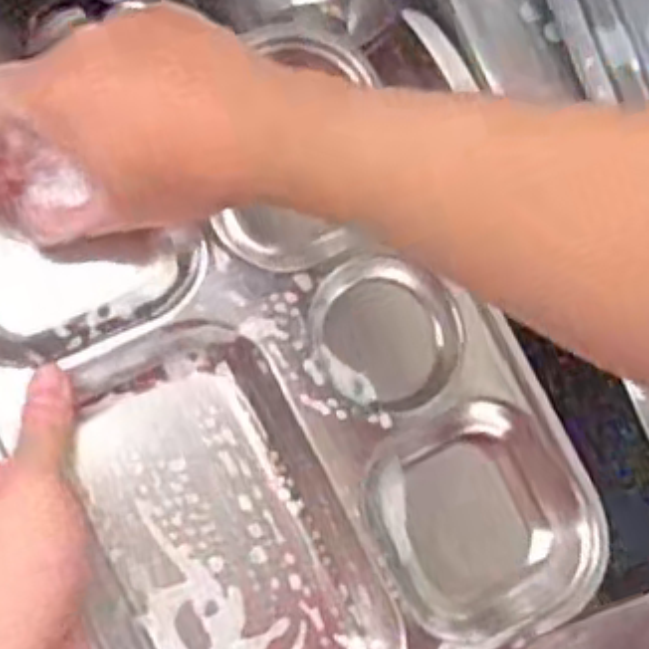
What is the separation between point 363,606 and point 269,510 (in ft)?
0.194

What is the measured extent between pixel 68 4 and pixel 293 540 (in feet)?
1.414

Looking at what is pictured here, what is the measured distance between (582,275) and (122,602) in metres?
0.242

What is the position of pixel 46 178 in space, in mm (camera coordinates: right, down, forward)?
(-115, -60, 483)

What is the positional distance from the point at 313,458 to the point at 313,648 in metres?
0.083

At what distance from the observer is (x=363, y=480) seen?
1.680 feet

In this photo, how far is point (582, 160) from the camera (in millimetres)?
378

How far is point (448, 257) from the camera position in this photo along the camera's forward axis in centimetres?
41.7

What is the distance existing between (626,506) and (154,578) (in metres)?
0.285

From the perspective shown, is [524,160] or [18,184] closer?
[524,160]

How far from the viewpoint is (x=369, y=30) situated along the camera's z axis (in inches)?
30.92

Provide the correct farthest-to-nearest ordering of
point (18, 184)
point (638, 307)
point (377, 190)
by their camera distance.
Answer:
point (18, 184) → point (377, 190) → point (638, 307)

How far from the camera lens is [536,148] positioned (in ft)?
1.275

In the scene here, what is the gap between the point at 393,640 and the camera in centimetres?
50.3

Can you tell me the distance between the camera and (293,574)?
1.676ft

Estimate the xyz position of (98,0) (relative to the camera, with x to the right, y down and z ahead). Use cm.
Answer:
(-14.9, -21.3, 77.6)

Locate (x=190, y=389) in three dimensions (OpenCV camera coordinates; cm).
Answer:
(-5.9, 2.9, 51.1)

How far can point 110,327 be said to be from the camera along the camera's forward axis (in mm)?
504

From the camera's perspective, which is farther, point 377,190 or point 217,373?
point 217,373

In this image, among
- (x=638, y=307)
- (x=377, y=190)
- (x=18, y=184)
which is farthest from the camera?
(x=18, y=184)

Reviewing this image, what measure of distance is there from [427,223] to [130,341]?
0.150 metres

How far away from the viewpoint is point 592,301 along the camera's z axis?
1.249 feet

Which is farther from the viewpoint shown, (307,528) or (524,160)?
(307,528)
